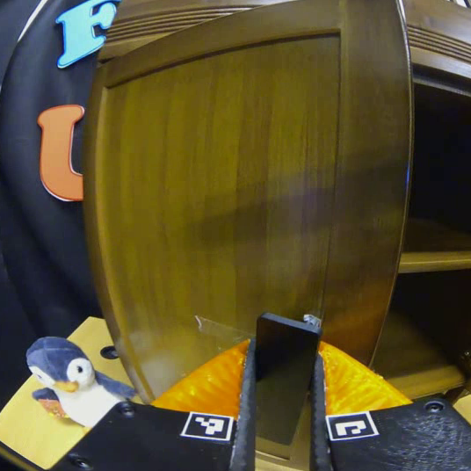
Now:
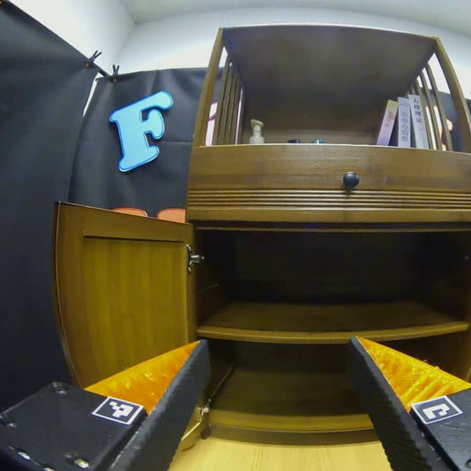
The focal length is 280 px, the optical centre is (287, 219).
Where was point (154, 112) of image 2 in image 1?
[106, 6]
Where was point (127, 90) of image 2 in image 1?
out of view
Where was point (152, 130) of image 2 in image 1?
[101, 21]
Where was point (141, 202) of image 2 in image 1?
[77, 94]
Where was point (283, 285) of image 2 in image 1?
hidden
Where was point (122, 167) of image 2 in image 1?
[61, 63]
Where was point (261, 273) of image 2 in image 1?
hidden
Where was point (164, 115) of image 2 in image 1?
[118, 5]
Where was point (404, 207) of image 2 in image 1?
[456, 60]
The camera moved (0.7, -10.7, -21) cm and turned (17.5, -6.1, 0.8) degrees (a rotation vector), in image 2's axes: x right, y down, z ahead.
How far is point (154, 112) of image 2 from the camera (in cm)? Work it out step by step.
Same point in image 1: (106, 6)
Lens distortion: too large to triangulate
Depth: about 99.1 cm
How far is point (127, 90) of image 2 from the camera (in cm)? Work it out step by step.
Same point in image 1: out of view, so can't triangulate
Depth: about 99.3 cm
